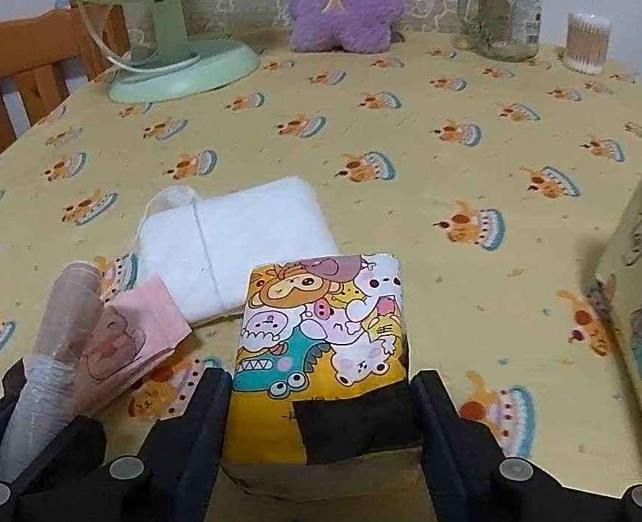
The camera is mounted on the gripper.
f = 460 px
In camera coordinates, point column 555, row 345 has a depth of 16.7 cm.
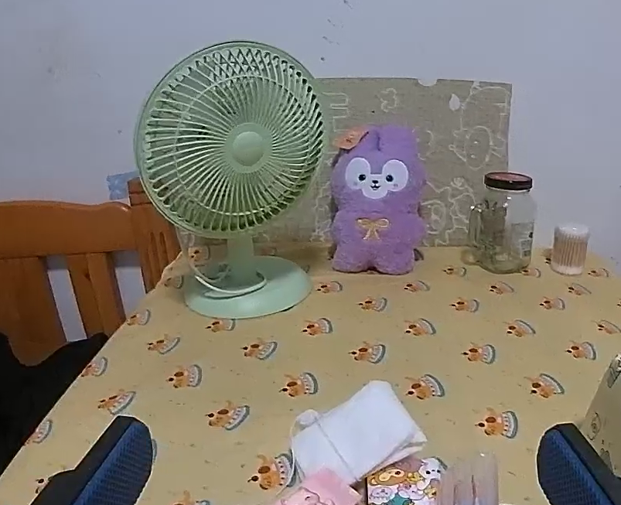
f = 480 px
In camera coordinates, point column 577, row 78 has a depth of 66.7 cm.
